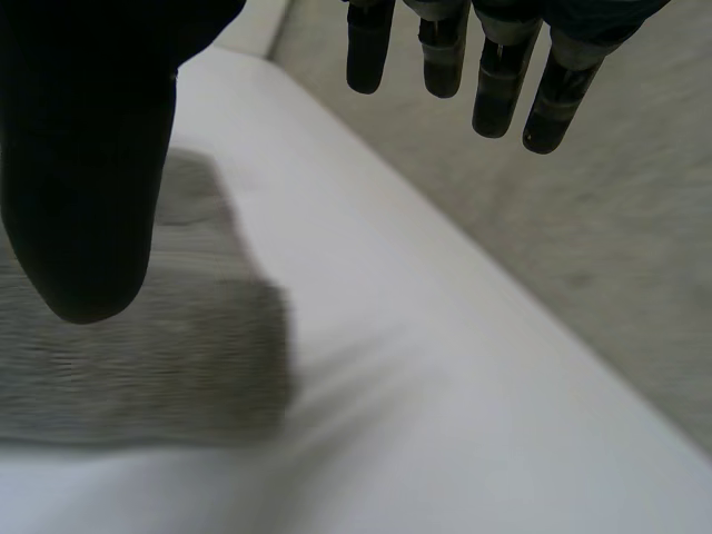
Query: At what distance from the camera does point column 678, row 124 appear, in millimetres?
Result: 554 mm from the camera.
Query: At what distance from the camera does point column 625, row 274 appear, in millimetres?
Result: 618 mm from the camera.
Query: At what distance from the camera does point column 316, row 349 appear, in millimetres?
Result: 401 mm from the camera.
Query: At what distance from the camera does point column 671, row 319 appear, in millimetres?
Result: 593 mm from the camera.
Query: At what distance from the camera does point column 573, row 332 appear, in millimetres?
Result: 668 mm from the camera.
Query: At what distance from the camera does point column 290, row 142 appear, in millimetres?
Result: 677 mm from the camera.
